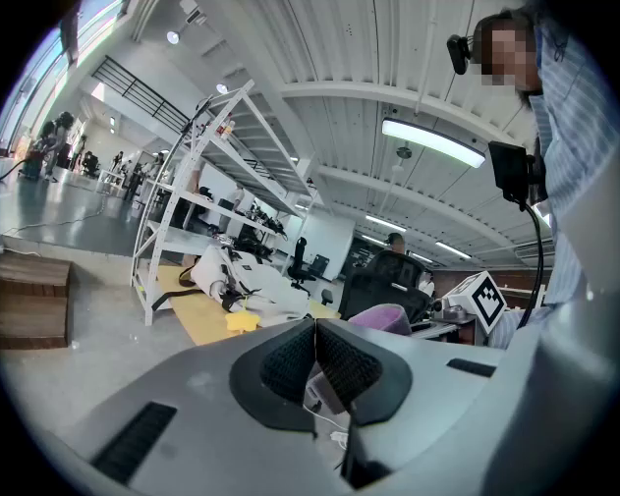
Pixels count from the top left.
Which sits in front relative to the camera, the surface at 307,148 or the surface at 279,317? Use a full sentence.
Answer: Of the surface at 307,148 and the surface at 279,317, the shallower in depth is the surface at 279,317.
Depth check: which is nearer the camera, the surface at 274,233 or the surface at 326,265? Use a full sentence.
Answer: Of the surface at 274,233 and the surface at 326,265, the one in front from the camera's view is the surface at 274,233.
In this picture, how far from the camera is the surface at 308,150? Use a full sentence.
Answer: The camera is separated from the surface at 308,150 by 2.67 m.
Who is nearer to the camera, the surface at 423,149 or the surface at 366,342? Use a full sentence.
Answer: When the surface at 423,149 and the surface at 366,342 are compared by distance to the camera, the closer is the surface at 366,342.
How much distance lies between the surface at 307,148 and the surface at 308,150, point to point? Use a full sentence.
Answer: The estimated distance from the surface at 308,150 to the surface at 307,148 is 0.06 m.
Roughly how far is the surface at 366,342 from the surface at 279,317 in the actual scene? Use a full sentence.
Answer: The actual distance between the surface at 366,342 and the surface at 279,317 is close to 0.40 m.
